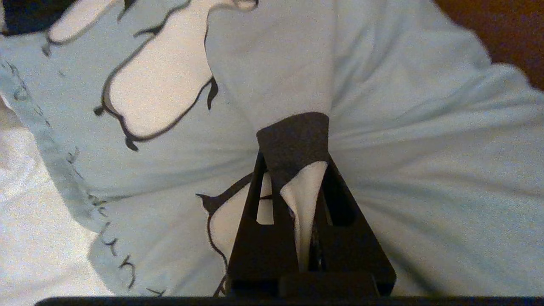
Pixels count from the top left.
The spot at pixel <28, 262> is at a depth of 0.31 meters.
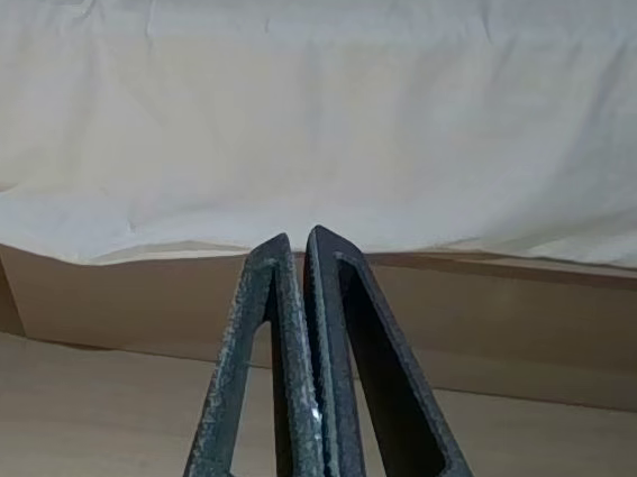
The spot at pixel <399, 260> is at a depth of 0.85 meters.
